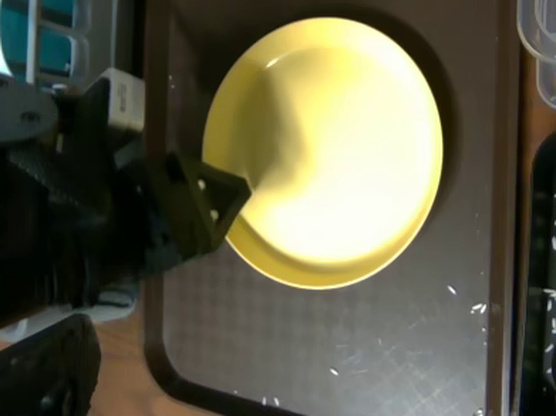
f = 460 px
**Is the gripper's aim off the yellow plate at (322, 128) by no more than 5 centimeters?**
yes

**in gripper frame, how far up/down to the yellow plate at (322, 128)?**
down: 2.8 centimeters

